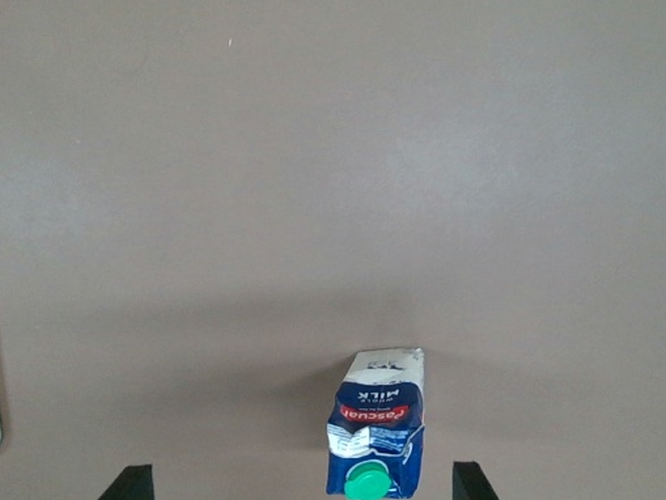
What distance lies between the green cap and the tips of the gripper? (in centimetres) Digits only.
21.6
